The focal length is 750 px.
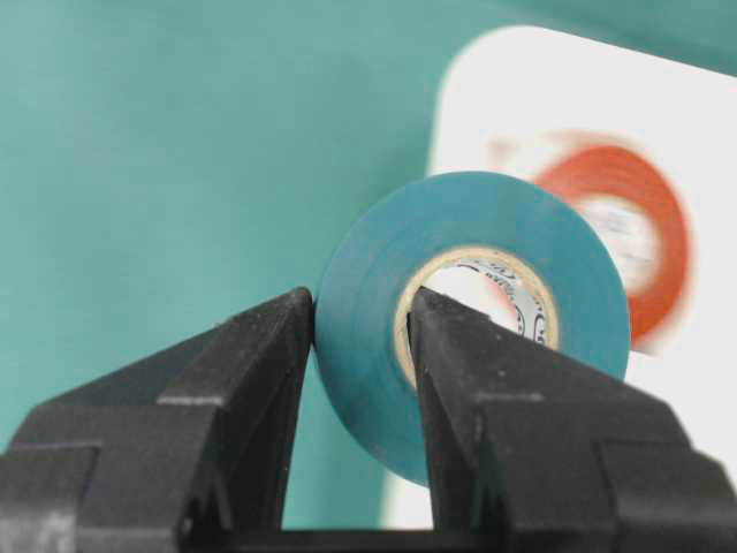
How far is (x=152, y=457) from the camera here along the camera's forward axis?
80 millimetres

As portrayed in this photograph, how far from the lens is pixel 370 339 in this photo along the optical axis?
157mm

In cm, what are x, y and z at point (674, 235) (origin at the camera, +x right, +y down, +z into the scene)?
(11.2, -1.9, 26.9)

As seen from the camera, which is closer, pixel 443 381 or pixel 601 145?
pixel 443 381

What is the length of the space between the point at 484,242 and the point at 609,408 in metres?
0.081

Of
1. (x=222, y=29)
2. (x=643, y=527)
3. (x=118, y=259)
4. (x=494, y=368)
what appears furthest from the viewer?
(x=222, y=29)

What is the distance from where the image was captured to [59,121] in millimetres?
239

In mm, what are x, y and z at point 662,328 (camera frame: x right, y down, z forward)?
(108, 15, 269)

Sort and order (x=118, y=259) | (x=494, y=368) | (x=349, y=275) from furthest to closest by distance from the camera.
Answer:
1. (x=118, y=259)
2. (x=349, y=275)
3. (x=494, y=368)

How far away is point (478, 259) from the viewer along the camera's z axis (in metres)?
0.163

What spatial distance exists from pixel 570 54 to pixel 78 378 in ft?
0.617

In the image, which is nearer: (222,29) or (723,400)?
(222,29)

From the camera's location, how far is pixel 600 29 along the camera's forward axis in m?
0.301

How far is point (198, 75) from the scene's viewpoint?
25.4 cm

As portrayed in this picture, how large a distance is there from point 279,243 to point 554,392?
0.565ft

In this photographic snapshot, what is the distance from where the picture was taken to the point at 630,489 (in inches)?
3.04

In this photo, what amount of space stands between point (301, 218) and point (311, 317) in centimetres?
10.0

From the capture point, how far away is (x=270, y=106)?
259mm

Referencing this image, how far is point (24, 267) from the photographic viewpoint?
229 millimetres

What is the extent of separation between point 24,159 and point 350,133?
107mm

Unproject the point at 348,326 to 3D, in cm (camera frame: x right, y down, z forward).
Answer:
(-0.3, 0.8, 15.6)

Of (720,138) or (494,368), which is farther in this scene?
(720,138)
